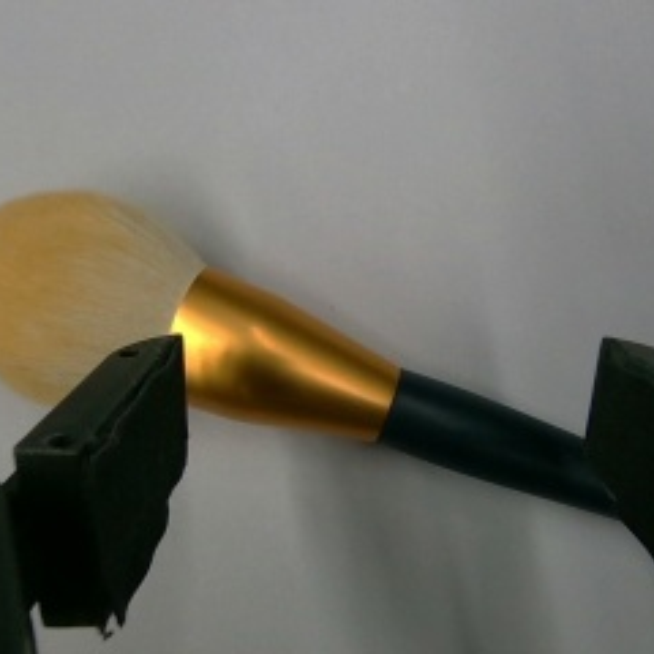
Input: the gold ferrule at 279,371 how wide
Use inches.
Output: Just about 1.0 in.
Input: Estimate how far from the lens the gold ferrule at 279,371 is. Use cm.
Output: I'd say 12.2 cm.
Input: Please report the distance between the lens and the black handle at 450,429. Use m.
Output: Maybe 0.125 m.
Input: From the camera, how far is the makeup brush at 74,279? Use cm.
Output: About 11.7 cm.
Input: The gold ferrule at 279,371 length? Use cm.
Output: About 4.8 cm.
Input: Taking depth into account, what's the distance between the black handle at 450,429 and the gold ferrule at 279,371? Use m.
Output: ~0.038 m
